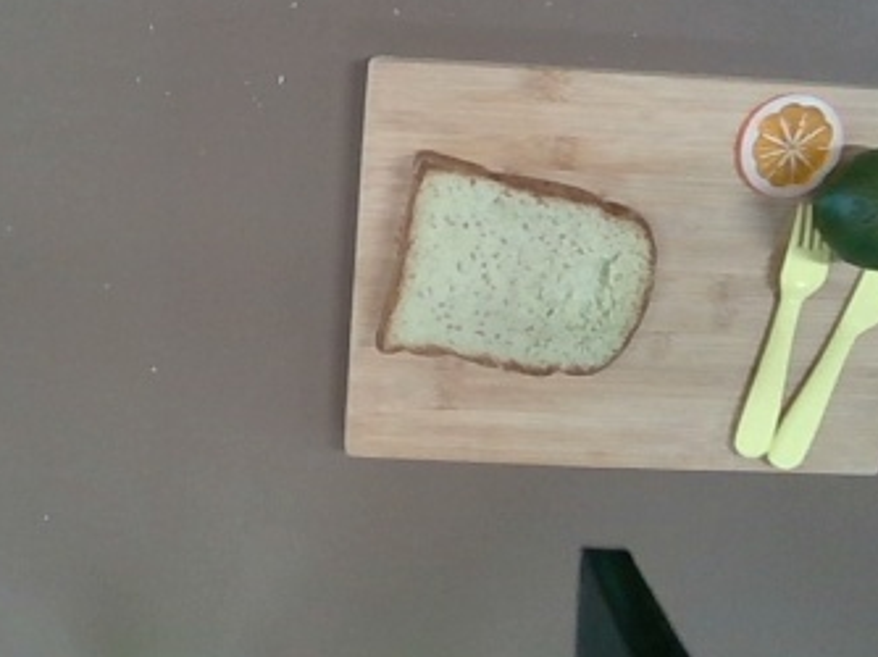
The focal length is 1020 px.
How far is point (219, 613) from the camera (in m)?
0.655
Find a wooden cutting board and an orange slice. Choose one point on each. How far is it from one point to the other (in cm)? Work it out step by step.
Wooden cutting board: at (645, 143), depth ≈ 55.4 cm
Orange slice: at (789, 143), depth ≈ 55.0 cm
Offset in the image plane ≈ 7.8 cm
Depth offset = 55.4 - 55.0 = 0.4 cm
Total distance = sqrt(offset in the image plane^2 + depth offset^2) = sqrt(7.8^2 + 0.4^2) = 7.8 cm
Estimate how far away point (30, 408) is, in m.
0.610
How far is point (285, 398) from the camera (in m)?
0.611
